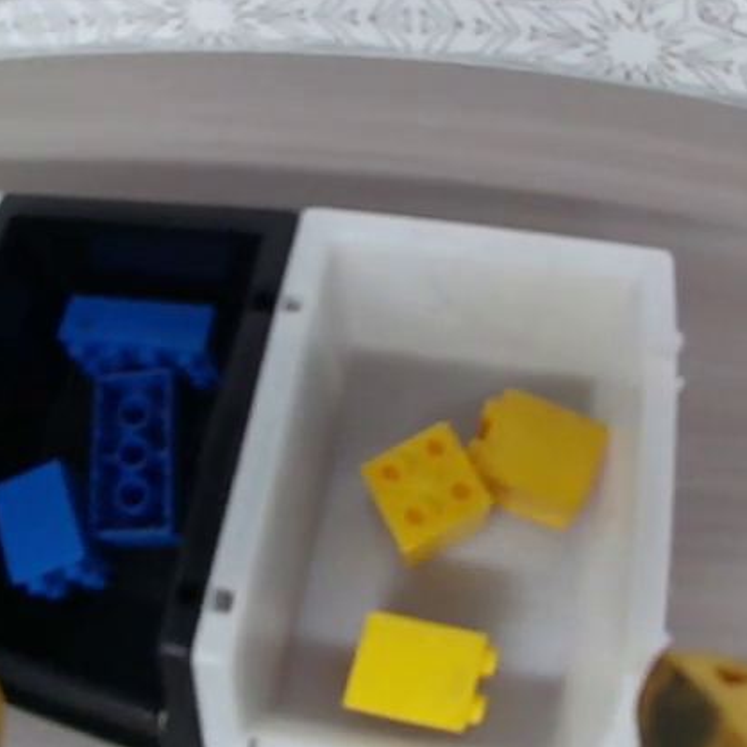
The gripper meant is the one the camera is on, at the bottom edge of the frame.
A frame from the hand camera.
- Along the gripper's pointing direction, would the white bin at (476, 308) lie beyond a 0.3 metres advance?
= no
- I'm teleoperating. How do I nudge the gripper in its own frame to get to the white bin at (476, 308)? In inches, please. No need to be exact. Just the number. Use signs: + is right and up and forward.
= [2, -1, 7]
